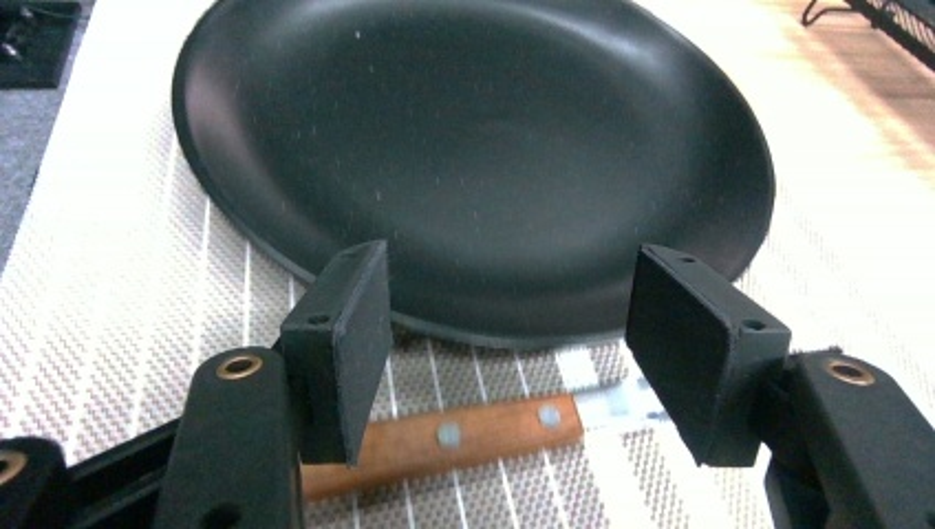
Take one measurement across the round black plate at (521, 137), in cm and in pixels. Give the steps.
Physical size ≈ 18.8 cm
Edges: (195, 174), (770, 174)
Apparent size = 770 − 195 = 575 px
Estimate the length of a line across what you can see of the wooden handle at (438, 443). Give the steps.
Physical size ≈ 1.4 cm
Edges: (432, 413), (444, 471)
Apparent size = √((444 − 432)² + (471 − 413)²) = 59 px
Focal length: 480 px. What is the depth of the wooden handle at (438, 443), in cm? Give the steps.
Distance from the camera = focal length × physical size ÷ apparent size = 480 × 1.4 ÷ 59 = 11.4 cm
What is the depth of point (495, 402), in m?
0.126
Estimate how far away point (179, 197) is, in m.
0.156
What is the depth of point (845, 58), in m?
0.297
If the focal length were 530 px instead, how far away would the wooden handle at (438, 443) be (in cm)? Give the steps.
Distance from the camera = focal length × physical size ÷ apparent size = 530 × 1.4 ÷ 59 = 12.6 cm
